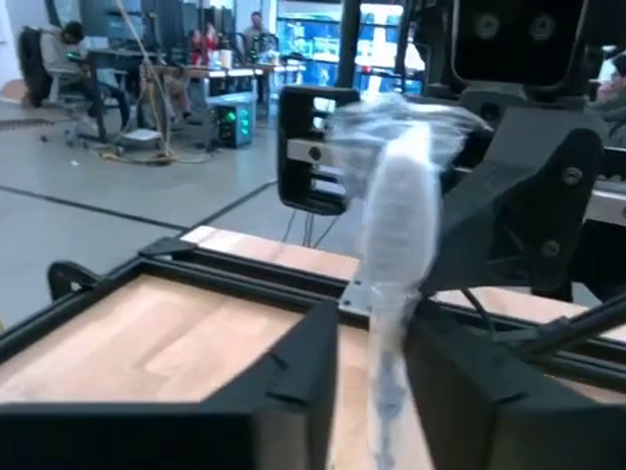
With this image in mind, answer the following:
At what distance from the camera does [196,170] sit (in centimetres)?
413.6

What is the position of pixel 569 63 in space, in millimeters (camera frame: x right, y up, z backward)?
(90, 60, -145)

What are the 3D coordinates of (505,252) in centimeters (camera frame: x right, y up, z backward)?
(6.1, -0.6, -13.2)

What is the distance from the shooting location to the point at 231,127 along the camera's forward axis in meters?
4.550

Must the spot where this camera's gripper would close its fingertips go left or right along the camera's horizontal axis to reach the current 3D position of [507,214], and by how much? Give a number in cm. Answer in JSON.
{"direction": "right", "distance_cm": 4.9}

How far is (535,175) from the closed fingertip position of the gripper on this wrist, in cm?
6.0

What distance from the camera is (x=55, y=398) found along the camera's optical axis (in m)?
0.380

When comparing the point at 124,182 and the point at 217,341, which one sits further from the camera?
the point at 124,182

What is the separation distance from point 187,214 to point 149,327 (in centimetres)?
273.5

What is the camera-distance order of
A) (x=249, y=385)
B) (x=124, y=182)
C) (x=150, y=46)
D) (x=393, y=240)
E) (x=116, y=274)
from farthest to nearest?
1. (x=150, y=46)
2. (x=124, y=182)
3. (x=116, y=274)
4. (x=393, y=240)
5. (x=249, y=385)

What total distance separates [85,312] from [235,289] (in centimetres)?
17.5

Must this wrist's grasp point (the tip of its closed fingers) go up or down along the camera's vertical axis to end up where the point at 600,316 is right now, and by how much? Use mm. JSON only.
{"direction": "down", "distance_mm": 63}

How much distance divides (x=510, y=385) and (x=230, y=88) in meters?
5.010

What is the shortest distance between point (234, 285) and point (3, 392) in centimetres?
25.5

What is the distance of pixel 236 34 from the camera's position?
4649mm

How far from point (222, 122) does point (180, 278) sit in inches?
167.12

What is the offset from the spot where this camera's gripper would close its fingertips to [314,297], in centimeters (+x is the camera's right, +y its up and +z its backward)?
(-1.1, -5.9, -43.3)

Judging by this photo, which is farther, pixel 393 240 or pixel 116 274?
pixel 116 274

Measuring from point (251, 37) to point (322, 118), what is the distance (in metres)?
5.022

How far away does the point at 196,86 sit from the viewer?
14.576 ft

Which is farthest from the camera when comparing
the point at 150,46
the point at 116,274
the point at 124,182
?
the point at 150,46

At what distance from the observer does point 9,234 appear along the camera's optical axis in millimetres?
2657

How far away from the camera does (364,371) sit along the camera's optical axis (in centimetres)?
43.5

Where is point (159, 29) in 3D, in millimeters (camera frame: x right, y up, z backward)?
(-1477, 1981, -4125)

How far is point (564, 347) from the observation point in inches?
17.48

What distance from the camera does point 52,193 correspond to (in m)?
3.301

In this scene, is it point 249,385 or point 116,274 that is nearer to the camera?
point 249,385
